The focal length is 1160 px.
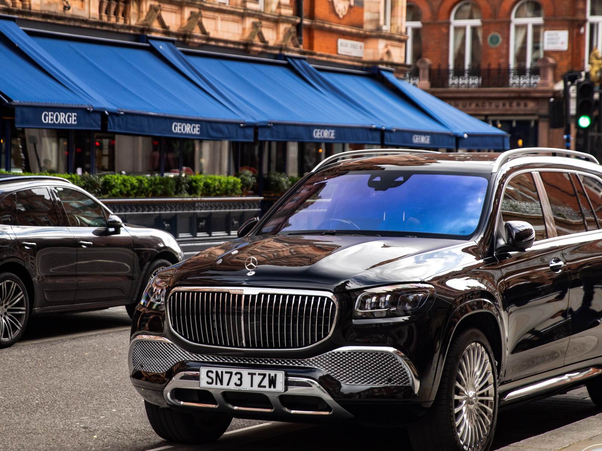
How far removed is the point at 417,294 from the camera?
624 centimetres

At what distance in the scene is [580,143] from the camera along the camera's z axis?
72.8 ft

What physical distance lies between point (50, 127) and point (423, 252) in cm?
1217

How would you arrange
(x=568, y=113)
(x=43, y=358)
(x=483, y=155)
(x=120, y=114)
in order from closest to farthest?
(x=483, y=155)
(x=43, y=358)
(x=120, y=114)
(x=568, y=113)

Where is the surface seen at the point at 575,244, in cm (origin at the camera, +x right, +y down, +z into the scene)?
(185, 13, 786)

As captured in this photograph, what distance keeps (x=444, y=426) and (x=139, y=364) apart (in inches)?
69.1

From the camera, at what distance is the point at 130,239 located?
13145mm

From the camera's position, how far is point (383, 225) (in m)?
7.23

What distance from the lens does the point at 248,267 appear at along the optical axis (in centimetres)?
648

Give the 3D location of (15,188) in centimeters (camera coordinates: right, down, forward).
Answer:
(-294, -38, 1181)

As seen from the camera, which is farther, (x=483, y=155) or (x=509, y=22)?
(x=509, y=22)

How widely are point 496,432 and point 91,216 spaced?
249 inches

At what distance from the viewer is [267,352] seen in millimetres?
6205

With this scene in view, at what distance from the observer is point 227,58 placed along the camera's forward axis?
25808 millimetres

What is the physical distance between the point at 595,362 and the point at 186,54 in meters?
17.6

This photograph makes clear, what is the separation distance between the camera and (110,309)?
15.1m

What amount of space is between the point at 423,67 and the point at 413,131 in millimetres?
23503

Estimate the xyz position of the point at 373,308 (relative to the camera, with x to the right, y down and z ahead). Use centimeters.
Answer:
(39, 44, 616)

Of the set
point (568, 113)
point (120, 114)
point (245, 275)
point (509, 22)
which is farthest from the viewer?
point (509, 22)

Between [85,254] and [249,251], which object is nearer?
[249,251]

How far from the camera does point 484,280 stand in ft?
22.0

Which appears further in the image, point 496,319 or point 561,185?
point 561,185

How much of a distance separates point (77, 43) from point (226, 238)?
4.63m
